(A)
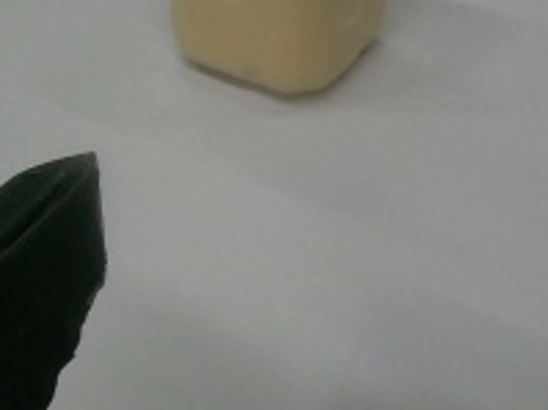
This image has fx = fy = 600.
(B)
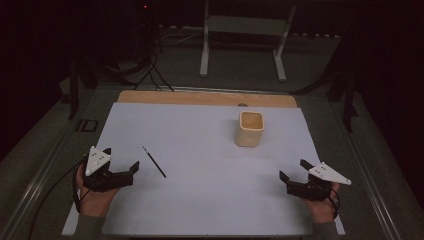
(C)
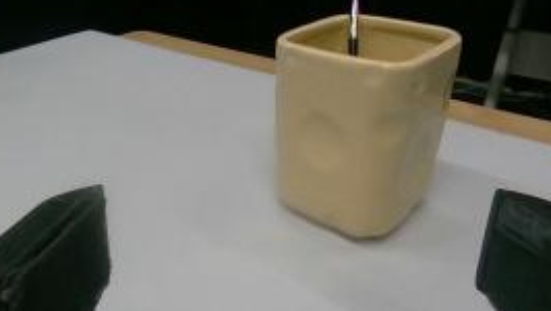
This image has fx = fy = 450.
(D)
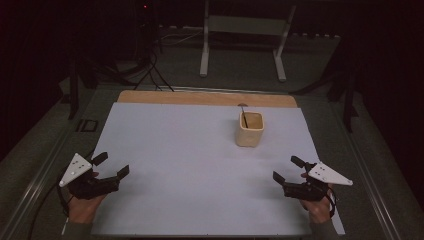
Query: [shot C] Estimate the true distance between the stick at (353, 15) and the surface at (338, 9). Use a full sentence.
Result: The direct distance between the stick at (353, 15) and the surface at (338, 9) works out to 149.4 centimeters.
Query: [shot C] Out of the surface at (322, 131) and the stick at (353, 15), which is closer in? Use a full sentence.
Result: Of the surface at (322, 131) and the stick at (353, 15), the shallower in depth is the surface at (322, 131).
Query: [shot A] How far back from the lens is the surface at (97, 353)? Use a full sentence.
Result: Seen from the camera, the surface at (97, 353) lies at a depth of 18.1 centimeters.
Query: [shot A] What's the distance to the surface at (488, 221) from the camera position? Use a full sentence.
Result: Along the camera's viewing axis, the surface at (488, 221) is 21.2 centimeters out.
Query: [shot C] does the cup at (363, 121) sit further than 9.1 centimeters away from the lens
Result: yes
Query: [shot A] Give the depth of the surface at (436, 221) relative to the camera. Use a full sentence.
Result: The depth of the surface at (436, 221) is 21.2 centimeters.
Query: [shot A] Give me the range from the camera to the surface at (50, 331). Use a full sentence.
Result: As far as I can tell, the surface at (50, 331) is 7.8 centimeters from the camera.
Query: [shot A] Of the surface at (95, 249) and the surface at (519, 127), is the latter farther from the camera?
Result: yes
